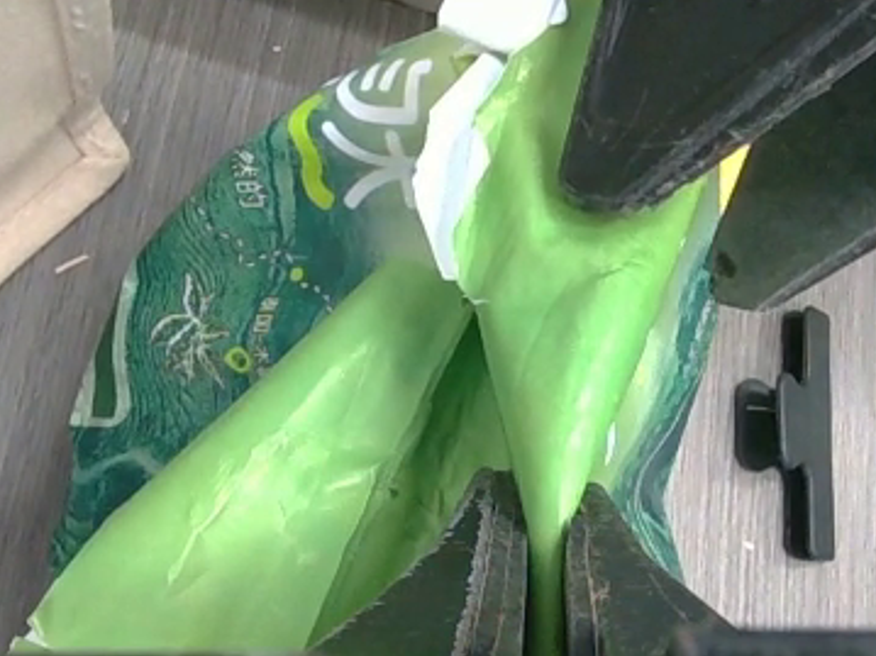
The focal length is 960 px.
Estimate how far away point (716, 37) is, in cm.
11.7
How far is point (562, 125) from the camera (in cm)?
13.8
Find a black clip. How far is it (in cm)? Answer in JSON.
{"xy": [782, 423], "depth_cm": 35.8}
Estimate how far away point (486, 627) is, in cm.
8.6
